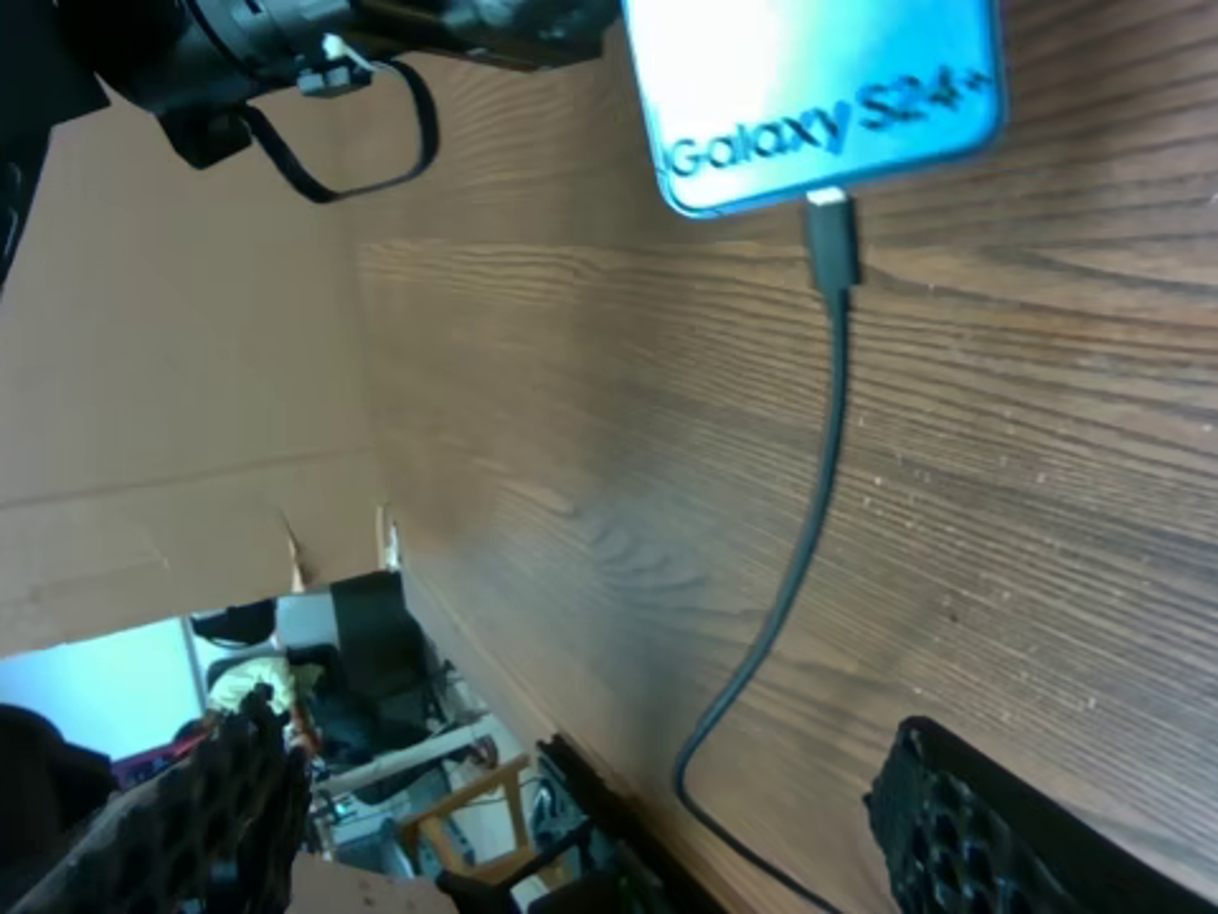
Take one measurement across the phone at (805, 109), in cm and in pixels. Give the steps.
Real size ≈ 7.7 cm
Edges: (645, 109), (1003, 109)
Size in the image = 1003 - 645 = 358 px
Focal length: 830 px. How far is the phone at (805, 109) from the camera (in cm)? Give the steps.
Distance = focal length * real size / size in the image = 830 * 7.7 / 358 = 17.9 cm
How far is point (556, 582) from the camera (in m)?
0.580
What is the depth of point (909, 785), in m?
0.088
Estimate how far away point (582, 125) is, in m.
0.431
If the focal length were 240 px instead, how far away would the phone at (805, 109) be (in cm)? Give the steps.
Distance = focal length * real size / size in the image = 240 * 7.7 / 358 = 5.2 cm
